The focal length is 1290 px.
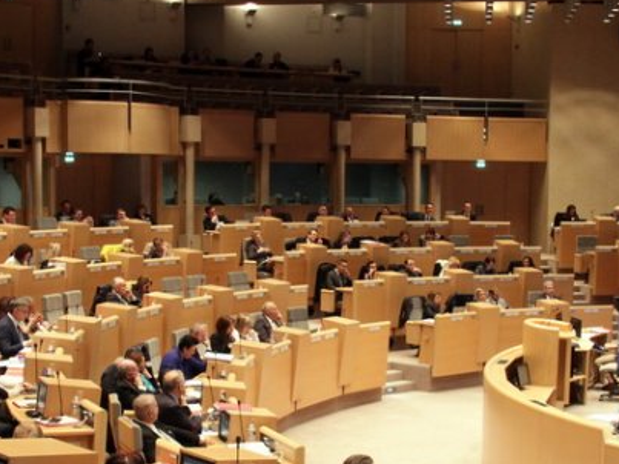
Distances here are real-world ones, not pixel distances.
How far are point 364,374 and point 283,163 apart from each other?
49.1 ft

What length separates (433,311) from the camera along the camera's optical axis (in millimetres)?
18477

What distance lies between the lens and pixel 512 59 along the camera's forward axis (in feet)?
103

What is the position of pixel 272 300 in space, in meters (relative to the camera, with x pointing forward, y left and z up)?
(17.20, 0.49, -0.91)

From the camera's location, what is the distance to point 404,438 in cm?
1390

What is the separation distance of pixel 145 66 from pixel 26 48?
2617mm

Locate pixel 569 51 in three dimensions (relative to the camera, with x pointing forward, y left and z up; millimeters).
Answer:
(28672, -5652, 3920)

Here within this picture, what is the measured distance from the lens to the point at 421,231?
24.3m

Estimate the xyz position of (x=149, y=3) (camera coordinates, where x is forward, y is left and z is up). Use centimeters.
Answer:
(2951, 363, 516)

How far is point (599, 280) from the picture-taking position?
23.2m

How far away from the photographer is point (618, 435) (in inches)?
394

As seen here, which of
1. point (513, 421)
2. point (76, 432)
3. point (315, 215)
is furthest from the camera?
point (315, 215)

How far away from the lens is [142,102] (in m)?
25.2

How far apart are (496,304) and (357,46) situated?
1506 centimetres

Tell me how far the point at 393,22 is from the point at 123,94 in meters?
9.37

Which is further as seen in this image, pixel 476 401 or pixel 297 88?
pixel 297 88

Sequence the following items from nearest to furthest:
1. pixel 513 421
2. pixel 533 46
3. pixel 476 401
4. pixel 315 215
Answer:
1. pixel 513 421
2. pixel 476 401
3. pixel 315 215
4. pixel 533 46

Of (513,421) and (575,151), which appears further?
(575,151)

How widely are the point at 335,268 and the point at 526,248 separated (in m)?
5.99

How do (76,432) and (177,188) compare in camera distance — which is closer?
(76,432)

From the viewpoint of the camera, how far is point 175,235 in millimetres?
24991

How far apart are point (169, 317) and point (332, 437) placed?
2.42m

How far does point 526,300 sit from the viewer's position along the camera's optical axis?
20.8 m
